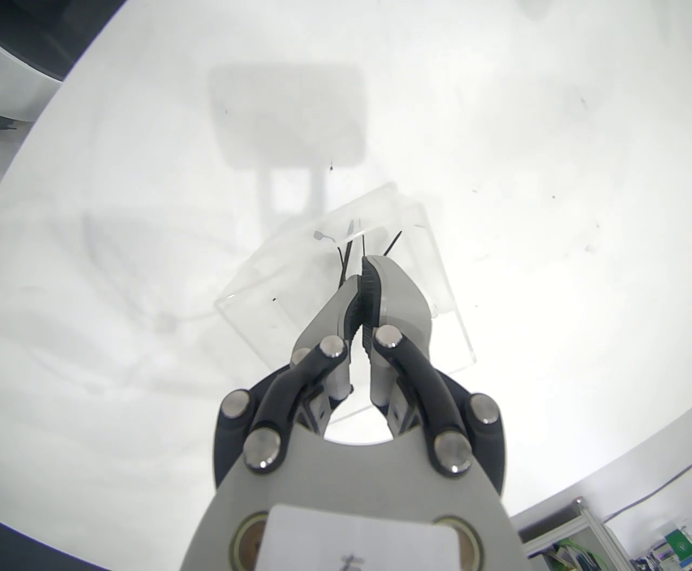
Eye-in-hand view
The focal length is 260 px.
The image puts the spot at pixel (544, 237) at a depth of 161 mm.
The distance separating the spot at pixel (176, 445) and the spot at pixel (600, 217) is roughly 351 mm.
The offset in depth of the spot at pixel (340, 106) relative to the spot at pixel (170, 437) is -71 mm.
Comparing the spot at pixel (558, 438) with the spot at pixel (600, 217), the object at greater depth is the spot at pixel (558, 438).
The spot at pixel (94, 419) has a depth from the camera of 172 mm.
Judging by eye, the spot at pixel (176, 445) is 193 mm from the camera.
